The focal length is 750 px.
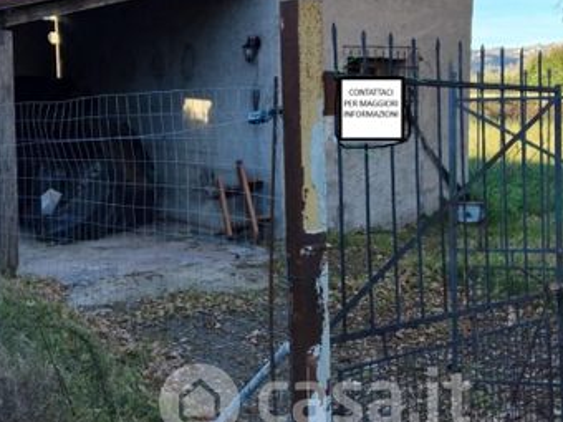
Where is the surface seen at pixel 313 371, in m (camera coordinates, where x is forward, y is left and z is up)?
(2.55, -0.11, -0.54)

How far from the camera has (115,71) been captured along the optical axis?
11.5m

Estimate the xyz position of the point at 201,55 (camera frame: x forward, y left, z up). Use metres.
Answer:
(9.89, 1.05, 2.04)

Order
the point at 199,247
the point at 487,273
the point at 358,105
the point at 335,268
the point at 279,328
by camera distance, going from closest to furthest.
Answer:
the point at 358,105 < the point at 487,273 < the point at 279,328 < the point at 335,268 < the point at 199,247

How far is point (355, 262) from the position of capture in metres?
7.73

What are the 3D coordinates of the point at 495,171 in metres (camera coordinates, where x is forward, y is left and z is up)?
(12.75, -3.67, 0.68)

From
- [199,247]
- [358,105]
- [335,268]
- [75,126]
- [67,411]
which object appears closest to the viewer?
[358,105]

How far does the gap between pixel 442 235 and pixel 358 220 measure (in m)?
6.37

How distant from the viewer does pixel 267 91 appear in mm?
8820

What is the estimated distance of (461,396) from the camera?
3651 mm

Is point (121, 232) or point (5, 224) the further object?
point (121, 232)

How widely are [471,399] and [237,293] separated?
3659 mm

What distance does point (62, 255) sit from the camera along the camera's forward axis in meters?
8.72

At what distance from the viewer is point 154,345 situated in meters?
5.44

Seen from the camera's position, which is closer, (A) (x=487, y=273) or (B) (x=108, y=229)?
(A) (x=487, y=273)

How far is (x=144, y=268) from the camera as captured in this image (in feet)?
26.1

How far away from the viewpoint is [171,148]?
34.5 ft

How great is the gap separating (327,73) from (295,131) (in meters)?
0.23

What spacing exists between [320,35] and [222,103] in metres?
7.21

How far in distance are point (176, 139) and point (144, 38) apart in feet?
5.36

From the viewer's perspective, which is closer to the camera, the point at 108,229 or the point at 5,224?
the point at 5,224

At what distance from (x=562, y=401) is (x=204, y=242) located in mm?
6151

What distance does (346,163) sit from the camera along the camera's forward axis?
9098mm
